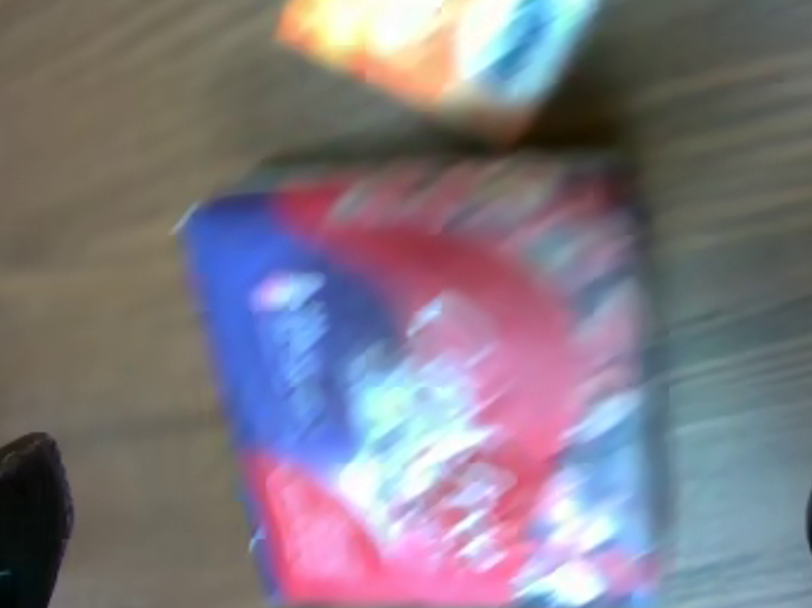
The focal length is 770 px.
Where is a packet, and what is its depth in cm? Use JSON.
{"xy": [419, 286], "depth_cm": 18.9}
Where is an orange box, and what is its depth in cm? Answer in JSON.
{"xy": [445, 3], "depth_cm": 20.8}
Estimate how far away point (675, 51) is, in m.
0.217
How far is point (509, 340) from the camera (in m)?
0.187
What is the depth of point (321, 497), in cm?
21.4
